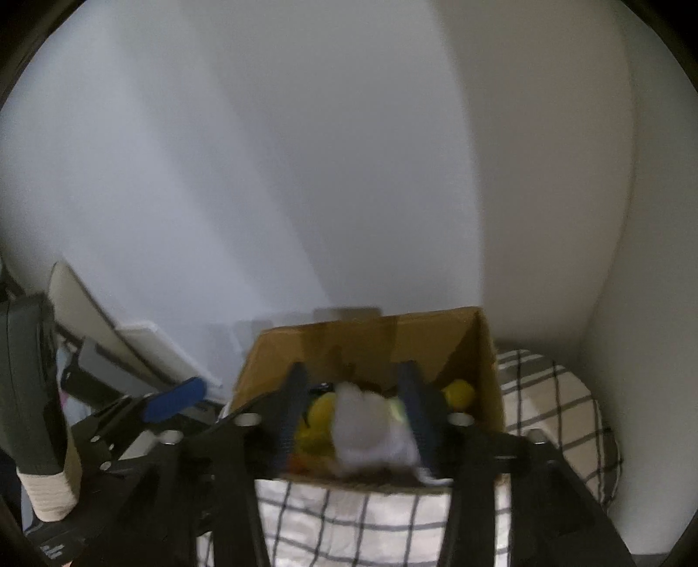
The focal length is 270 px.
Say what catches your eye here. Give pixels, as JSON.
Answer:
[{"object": "white toy", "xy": [371, 428]}]

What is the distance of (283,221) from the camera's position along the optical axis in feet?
0.847

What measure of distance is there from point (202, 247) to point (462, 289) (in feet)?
1.052

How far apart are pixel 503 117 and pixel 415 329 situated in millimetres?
202

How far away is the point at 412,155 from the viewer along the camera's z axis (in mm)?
195

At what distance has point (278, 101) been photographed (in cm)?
17.3

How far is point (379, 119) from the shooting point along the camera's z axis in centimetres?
17.7

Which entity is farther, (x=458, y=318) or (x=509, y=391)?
(x=509, y=391)

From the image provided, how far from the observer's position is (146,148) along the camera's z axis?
20.3 centimetres

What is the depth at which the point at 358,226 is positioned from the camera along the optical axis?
0.251 meters

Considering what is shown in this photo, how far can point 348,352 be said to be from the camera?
26.9cm

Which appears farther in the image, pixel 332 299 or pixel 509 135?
pixel 332 299

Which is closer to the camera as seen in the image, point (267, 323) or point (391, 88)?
point (391, 88)

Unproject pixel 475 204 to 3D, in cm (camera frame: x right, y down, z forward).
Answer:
(11.2, -8.4, 21.3)

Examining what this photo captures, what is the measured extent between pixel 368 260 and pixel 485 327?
0.139 meters

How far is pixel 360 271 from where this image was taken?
0.943 ft

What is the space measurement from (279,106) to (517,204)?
0.228m

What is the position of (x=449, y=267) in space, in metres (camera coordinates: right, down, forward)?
(0.102, -0.032, 0.265)
